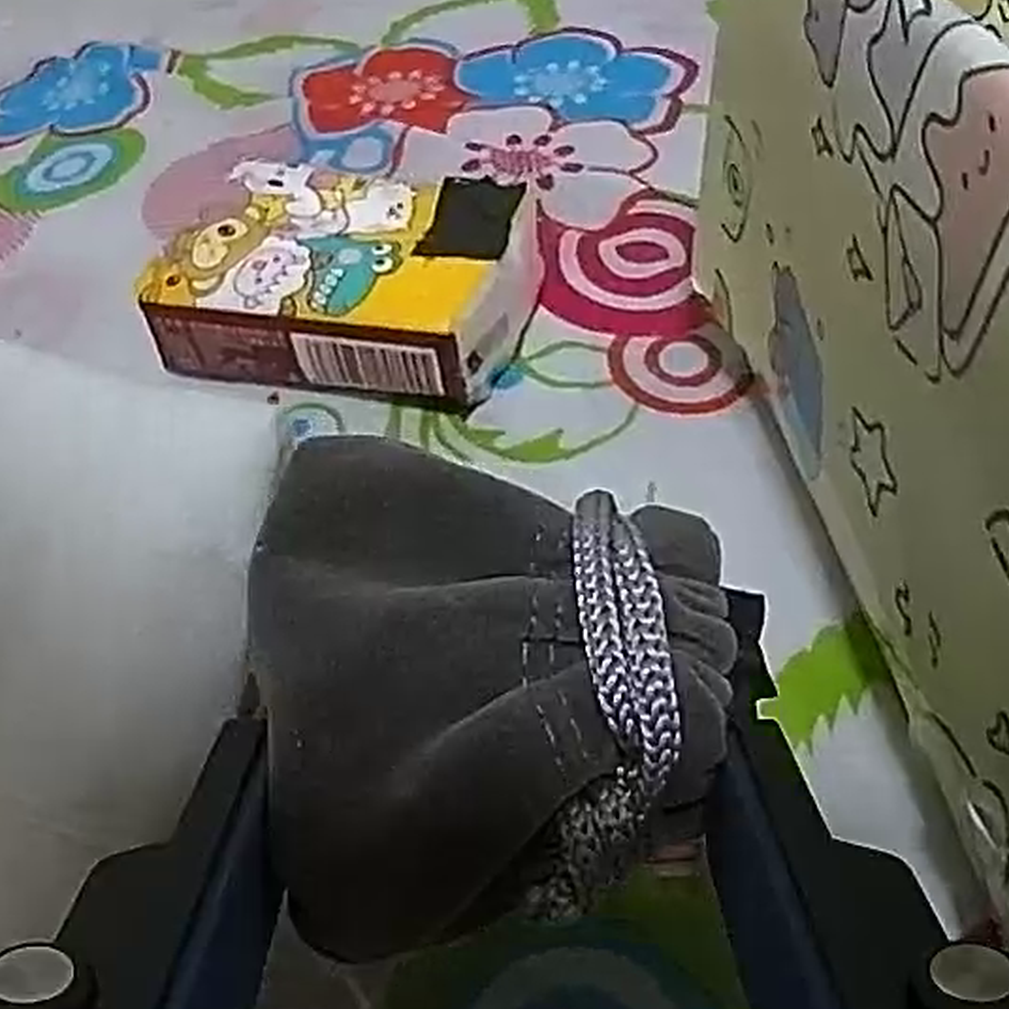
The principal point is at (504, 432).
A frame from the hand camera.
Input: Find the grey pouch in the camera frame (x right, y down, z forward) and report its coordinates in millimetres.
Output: (-5, 29, 109)
